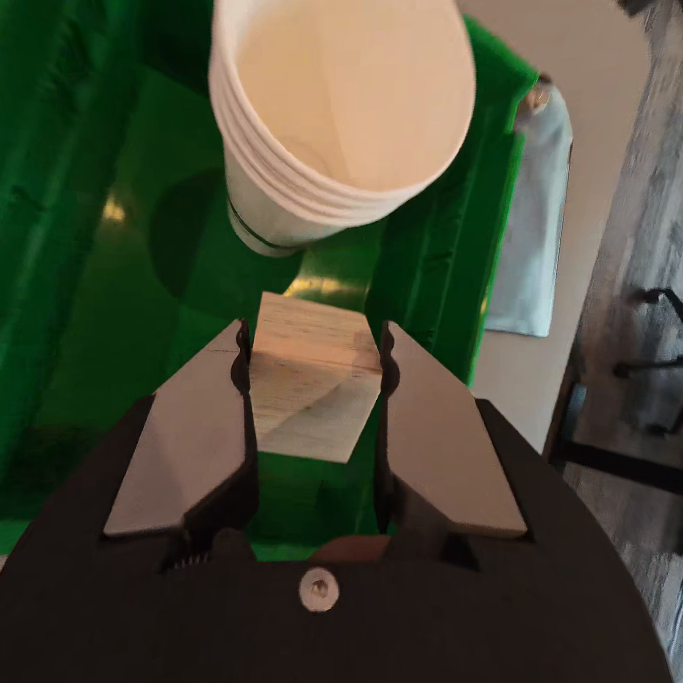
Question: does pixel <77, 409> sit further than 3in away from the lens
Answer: Yes.

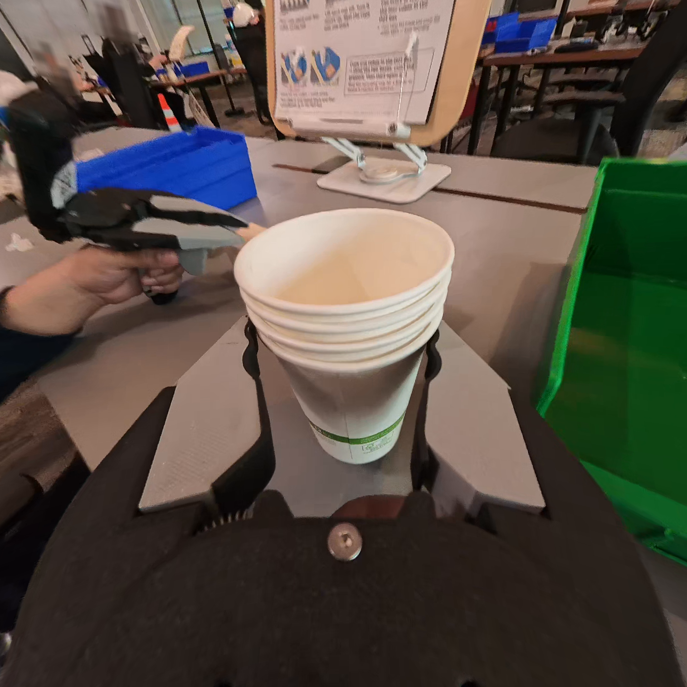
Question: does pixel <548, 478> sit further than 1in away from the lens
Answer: Yes.

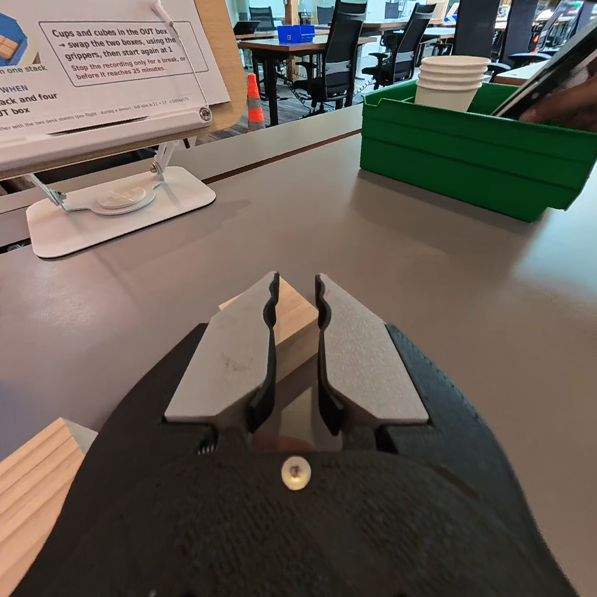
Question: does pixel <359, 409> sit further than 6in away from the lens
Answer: No.

